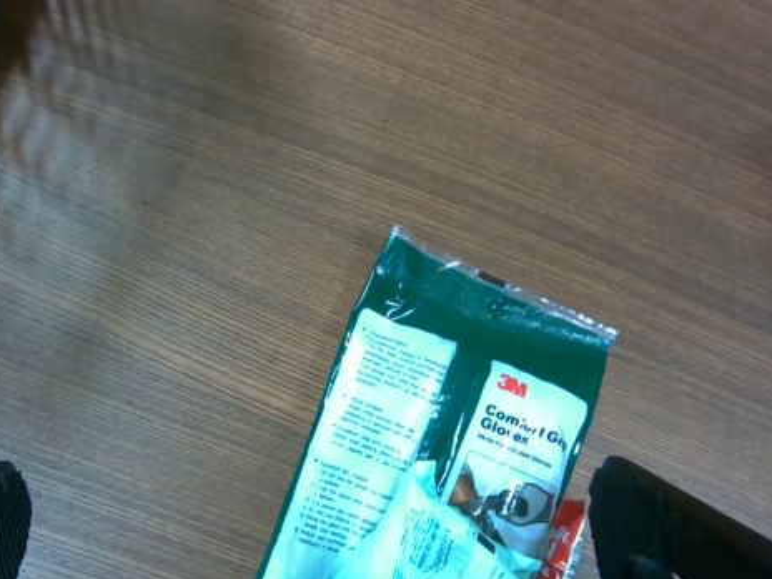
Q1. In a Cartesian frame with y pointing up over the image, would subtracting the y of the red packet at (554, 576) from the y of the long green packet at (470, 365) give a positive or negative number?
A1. Positive

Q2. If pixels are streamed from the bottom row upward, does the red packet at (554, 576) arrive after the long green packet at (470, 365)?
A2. No

